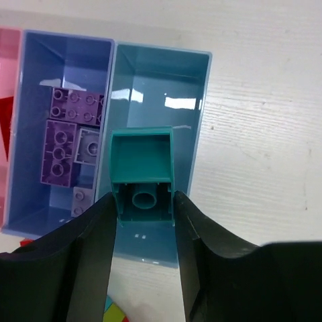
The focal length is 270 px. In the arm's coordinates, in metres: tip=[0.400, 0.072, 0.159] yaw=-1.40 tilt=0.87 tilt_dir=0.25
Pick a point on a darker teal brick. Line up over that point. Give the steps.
Darker teal brick: at (141, 171)
Spot straight below the gripper: (145, 197)
Error right in the picture ≈ 0.001 m
Error up in the picture ≈ 0.015 m
Picture right, in the arm's axes = (cos(yaw), sin(yaw)) = (cos(-1.40), sin(-1.40)) = (0.170, -0.985)
Picture up, in the arm's axes = (-sin(yaw), cos(yaw)) = (0.985, 0.170)
Move = error right × picture right + error up × picture up = 0.001 × (0.170, -0.985) + 0.015 × (0.985, 0.170) = (0.015, 0.002) m
Goal = tip + move = (0.400, 0.072) + (0.015, 0.002) = (0.415, 0.074) m
Distance to move = √(0.015² + 0.002²) = 0.015 m
Lined up to begin with (within 0.02 m)? 0.015 < 0.02, so yes
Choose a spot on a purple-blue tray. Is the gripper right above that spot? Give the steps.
Purple-blue tray: at (33, 100)
Spot straight below the gripper: (145, 197)
Error right in the picture ≈ -0.108 m
Error up in the picture ≈ 0.074 m
Picture right, in the arm's axes = (cos(yaw), sin(yaw)) = (cos(-1.40), sin(-1.40)) = (0.170, -0.985)
Picture up, in the arm's axes = (-sin(yaw), cos(yaw)) = (0.985, 0.170)
Move = error right × picture right + error up × picture up = -0.108 × (0.170, -0.985) + 0.074 × (0.985, 0.170) = (0.055, 0.119) m
Goal = tip + move = (0.400, 0.072) + (0.055, 0.119) = (0.455, 0.191) m
Distance to move = √(0.055² + 0.119²) = 0.131 m
Lined up (within 0.02 m)? 0.131 ≥ 0.02, so no
